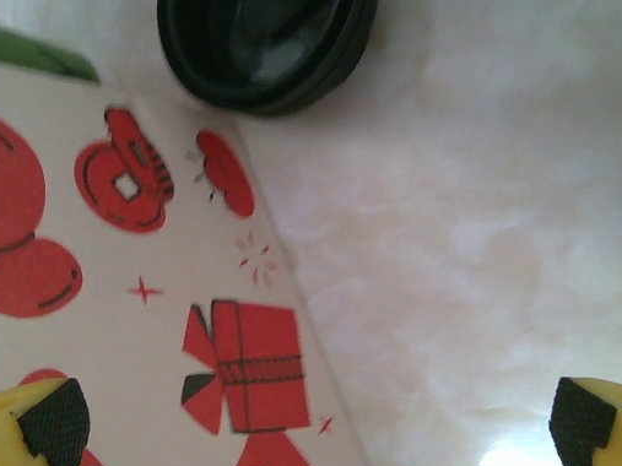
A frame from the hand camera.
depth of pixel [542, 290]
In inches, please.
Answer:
Somewhere near 6.2in.
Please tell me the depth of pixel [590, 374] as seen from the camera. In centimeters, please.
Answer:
Around 15.0cm.
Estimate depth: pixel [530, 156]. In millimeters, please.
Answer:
Somewhere near 155mm.
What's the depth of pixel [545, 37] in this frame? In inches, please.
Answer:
The depth is 5.9in.
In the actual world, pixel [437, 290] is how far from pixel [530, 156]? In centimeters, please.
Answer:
They're about 5.7cm apart.
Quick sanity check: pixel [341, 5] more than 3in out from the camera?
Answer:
Yes.
